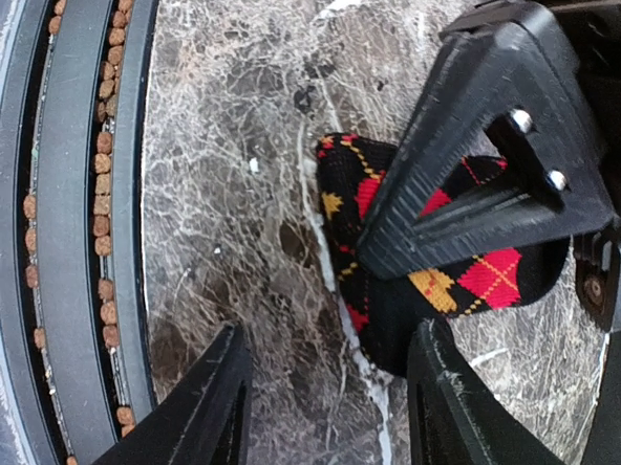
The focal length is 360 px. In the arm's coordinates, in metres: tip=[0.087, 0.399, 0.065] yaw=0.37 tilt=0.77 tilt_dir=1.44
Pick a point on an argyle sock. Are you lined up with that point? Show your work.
Argyle sock: pixel (511, 277)
Where the gripper would land if lowered straight down: (268, 302)
Gap right in the image: about 0.107 m
Gap up in the image: about 0.005 m
Image right, in the arm's axes = (cos(yaw), sin(yaw)) = (cos(0.37), sin(0.37)) = (0.932, 0.362)
Image up, in the arm's axes = (-sin(yaw), cos(yaw)) = (-0.362, 0.932)
Move = gap right * image right + gap up * image up = 0.107 * (0.932, 0.362) + 0.005 * (-0.362, 0.932) = (0.098, 0.043) m
New position = tip + move = (0.087, 0.399) + (0.098, 0.043) = (0.185, 0.442) m
Distance to move = sqrt(0.098^2 + 0.043^2) = 0.107 m
Lined up (within 0.02 m)? 0.107 >= 0.02, so no
